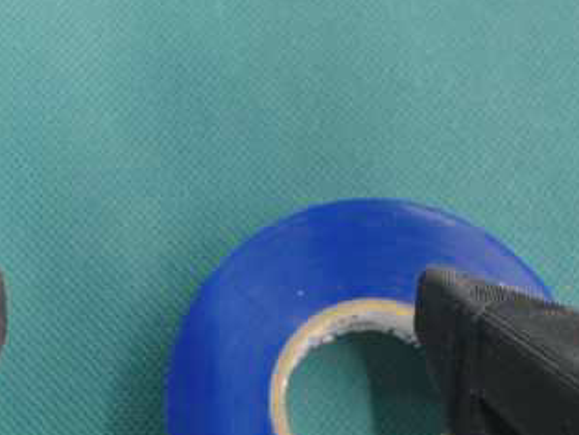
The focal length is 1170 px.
<question>the camera and the spot at pixel [310, 45] more than 56cm apart? Return a boolean.</question>
<answer>false</answer>
<question>the camera and the blue tape roll seen at [367, 404] more than 40cm apart? Return a boolean.</question>
<answer>false</answer>
<question>the camera and the spot at pixel [279, 133] more than 32cm apart? Return a boolean.</question>
<answer>false</answer>
<question>the camera and the spot at pixel [70, 378] more than 50cm apart? Return a boolean.</question>
<answer>false</answer>
<question>the camera and the spot at pixel [248, 59] more than 10cm apart? Return a boolean.</question>
<answer>true</answer>
<question>the camera and the spot at pixel [458, 142] more than 34cm apart? Return a boolean.</question>
<answer>false</answer>
